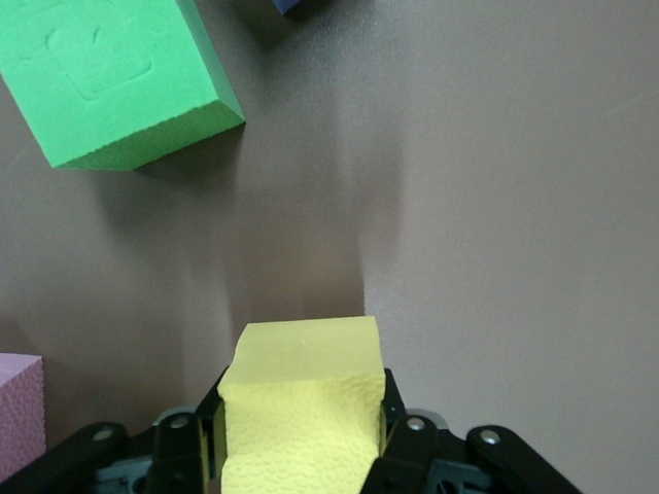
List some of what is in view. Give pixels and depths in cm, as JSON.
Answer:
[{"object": "green foam cube", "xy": [108, 77], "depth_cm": 12.5}]

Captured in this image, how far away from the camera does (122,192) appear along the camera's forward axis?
18.9 cm

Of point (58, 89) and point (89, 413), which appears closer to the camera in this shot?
point (58, 89)

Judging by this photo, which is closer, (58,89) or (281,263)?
(58,89)

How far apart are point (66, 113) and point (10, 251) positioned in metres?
0.105

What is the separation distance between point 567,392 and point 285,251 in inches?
7.06

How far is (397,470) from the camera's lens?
0.276 feet

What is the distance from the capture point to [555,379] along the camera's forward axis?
0.734 ft

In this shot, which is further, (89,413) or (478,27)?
(89,413)

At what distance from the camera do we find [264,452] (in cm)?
12.5

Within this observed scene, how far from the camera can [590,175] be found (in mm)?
203

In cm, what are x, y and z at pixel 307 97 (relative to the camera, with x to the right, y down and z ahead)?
(-1.2, -7.2, 18.6)

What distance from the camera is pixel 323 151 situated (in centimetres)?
19.2

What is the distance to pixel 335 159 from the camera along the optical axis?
19.3 centimetres

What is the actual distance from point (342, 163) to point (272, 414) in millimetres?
118

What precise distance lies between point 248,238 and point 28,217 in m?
0.104

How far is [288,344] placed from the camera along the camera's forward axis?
149 mm

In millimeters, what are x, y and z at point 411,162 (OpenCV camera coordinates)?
(38, -44, 195)
